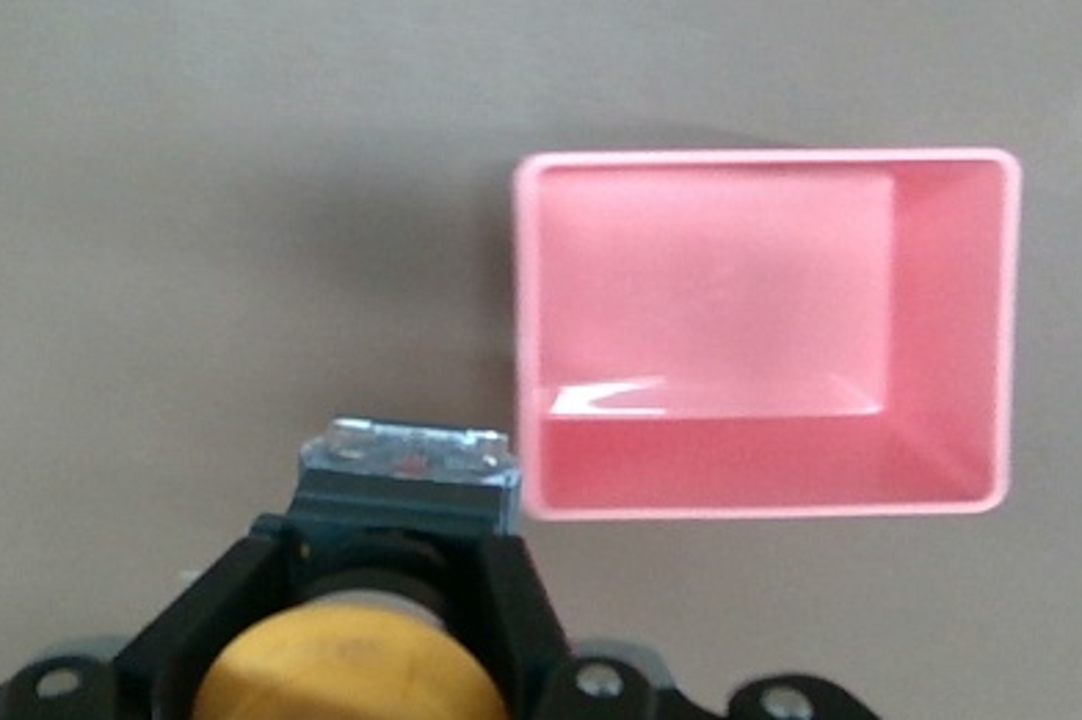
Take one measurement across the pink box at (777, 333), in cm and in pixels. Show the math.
Actual span: about 14.7 cm
Edge pixels: (518, 336), (1012, 332)
Apparent span = sqrt((1012 - 518)^2 + (336 - 332)^2) = 494 px
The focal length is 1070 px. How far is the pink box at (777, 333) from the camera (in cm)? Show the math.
Depth = focal length * actual span / apparent span = 1070 * 14.7 / 494 = 31.8 cm
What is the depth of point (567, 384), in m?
0.382
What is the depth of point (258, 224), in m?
0.378
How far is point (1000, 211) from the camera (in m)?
0.312
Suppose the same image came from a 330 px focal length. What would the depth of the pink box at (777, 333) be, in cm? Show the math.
Depth = focal length * actual span / apparent span = 330 * 14.7 / 494 = 9.8 cm
